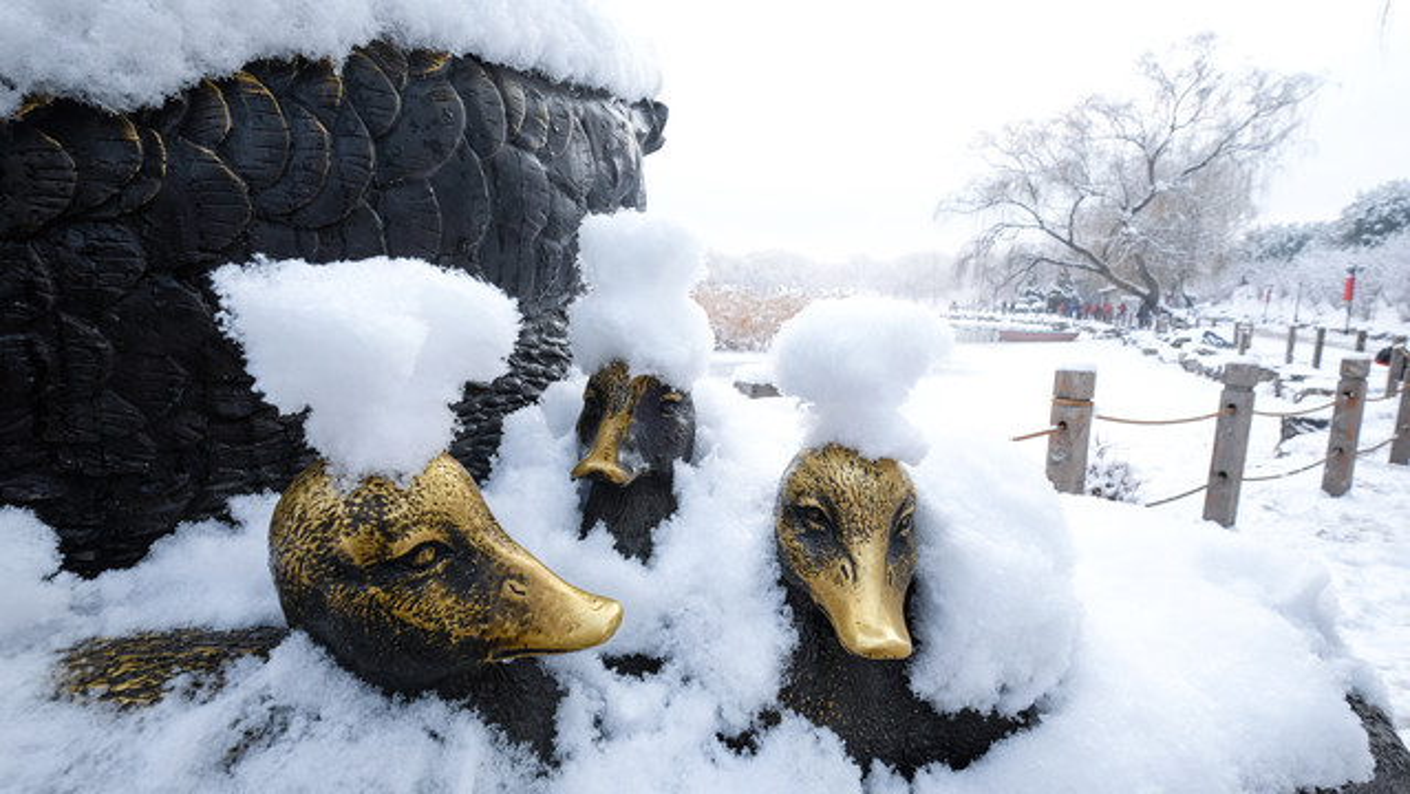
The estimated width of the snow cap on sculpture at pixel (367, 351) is 0.129 metres.
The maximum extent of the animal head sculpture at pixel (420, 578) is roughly 0.167 metres.
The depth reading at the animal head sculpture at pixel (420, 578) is 0.387 metres.
